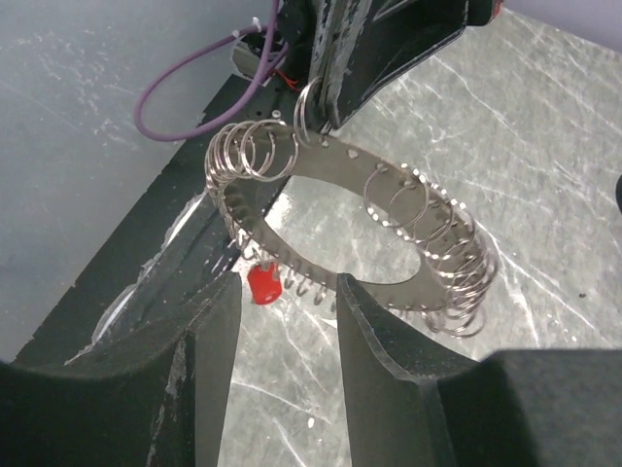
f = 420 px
(1) What's nearer the camera in this picture, the spot at (38, 89) or the spot at (302, 29)?
Solution: the spot at (302, 29)
(2) Range to the spot at (344, 293)?
Solution: 0.123 m
(3) Guess how far the spot at (498, 269) is from the lens.
Solution: 0.432 m
(4) Compare the spot at (552, 96) with the spot at (507, 335): which one is closer to the camera?
Solution: the spot at (507, 335)
(5) Need depth of the spot at (459, 156) from the camera.
Solution: 0.482 m
(6) How much is the distance from the spot at (498, 269) to the spot at (38, 89)?
Solution: 0.548 m
